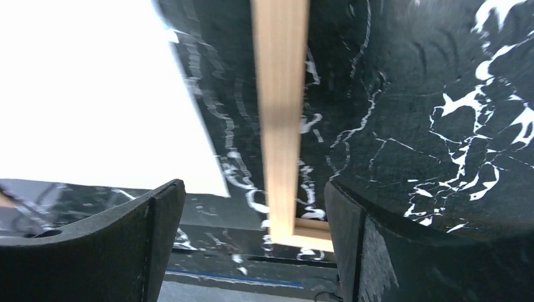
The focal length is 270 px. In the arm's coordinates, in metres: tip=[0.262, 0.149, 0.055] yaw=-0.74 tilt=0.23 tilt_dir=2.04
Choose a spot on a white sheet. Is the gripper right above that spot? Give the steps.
White sheet: at (102, 124)
Going straight down, the gripper lands at: (262, 154)
Error right in the image ≈ -0.124 m
Error up in the image ≈ -0.009 m, after correcting for the viewing angle (in raw pixels, the point is above the landing spot)
Image right, in the arm's axes = (cos(yaw), sin(yaw)) = (cos(-0.74), sin(-0.74)) = (0.738, -0.674)
Image up, in the arm's axes = (-sin(yaw), cos(yaw)) = (0.674, 0.738)
Move = error right × image right + error up × image up = -0.124 × (0.738, -0.674) + (-0.009) × (0.674, 0.738) = (-0.098, 0.077) m
Target = tip + move = (0.262, 0.149) + (-0.098, 0.077) = (0.164, 0.226) m
Distance to move = √((-0.098)² + 0.077²) = 0.125 m
Lined up (within 0.02 m)? 0.125 ≥ 0.02, so no
